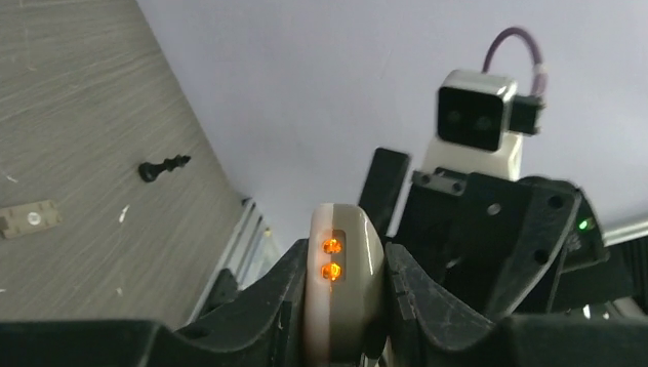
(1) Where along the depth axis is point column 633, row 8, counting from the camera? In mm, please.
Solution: approx. 659 millimetres
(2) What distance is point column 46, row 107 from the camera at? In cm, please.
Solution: approx. 45.2 centimetres
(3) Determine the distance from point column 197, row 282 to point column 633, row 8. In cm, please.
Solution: approx. 77.0 centimetres
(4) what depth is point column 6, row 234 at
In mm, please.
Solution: approx. 366 millimetres
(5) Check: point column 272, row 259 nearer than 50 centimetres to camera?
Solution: nope
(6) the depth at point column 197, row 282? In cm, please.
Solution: approx. 60.2 centimetres
